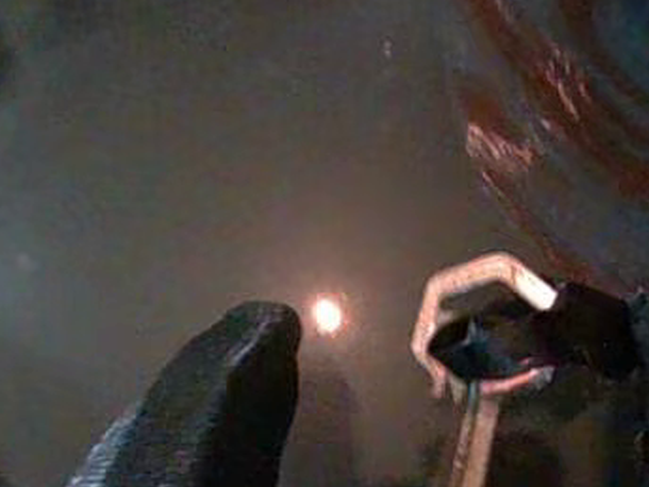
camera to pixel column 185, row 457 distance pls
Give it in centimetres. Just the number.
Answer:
6.9
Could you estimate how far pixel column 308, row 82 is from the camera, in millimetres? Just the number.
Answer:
197
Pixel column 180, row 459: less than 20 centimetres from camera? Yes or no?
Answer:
yes
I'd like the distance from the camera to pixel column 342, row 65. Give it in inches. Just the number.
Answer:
7.8
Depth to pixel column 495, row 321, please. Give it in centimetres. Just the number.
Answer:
10.4
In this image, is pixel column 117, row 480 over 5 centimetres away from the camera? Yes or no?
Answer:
yes
